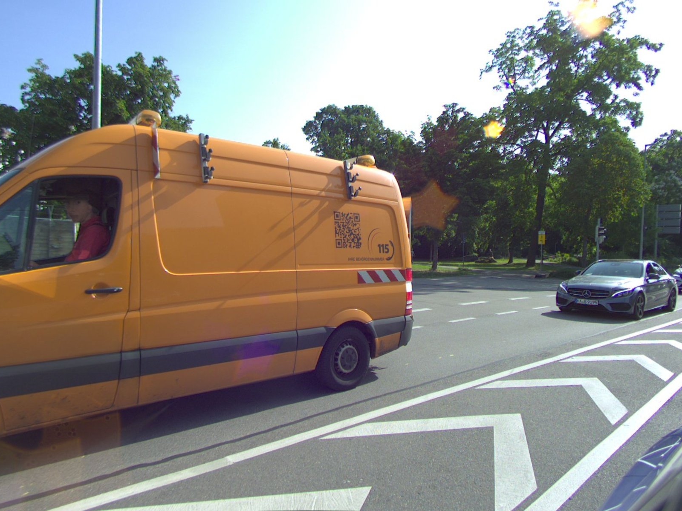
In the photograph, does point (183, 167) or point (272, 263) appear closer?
point (183, 167)

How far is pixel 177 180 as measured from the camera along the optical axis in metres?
3.61

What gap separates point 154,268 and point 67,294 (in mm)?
655

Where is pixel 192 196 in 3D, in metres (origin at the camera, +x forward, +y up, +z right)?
(3.65, 0.50, -1.32)

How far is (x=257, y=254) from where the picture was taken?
4.02 m

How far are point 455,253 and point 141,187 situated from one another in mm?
77878

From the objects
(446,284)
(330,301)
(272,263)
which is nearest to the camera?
(272,263)

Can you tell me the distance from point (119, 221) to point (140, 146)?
0.64m

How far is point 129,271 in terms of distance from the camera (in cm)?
324

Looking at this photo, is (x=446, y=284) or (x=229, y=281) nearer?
(x=229, y=281)

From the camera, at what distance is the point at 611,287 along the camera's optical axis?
35.2 feet

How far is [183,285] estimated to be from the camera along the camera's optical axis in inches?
138

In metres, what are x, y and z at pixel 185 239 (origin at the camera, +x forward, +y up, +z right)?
(3.57, 0.13, -1.35)

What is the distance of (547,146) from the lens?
104ft

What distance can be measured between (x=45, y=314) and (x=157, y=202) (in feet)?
3.72

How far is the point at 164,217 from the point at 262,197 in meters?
1.01

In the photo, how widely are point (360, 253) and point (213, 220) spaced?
6.04ft

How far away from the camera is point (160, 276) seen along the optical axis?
339 cm

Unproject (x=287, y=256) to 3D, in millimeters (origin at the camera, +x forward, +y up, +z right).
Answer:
(4237, -9, -548)

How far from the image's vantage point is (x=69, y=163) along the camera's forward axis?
304 cm

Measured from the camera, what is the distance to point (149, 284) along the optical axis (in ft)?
10.9

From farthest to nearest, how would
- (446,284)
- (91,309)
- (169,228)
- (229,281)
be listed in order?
1. (446,284)
2. (229,281)
3. (169,228)
4. (91,309)
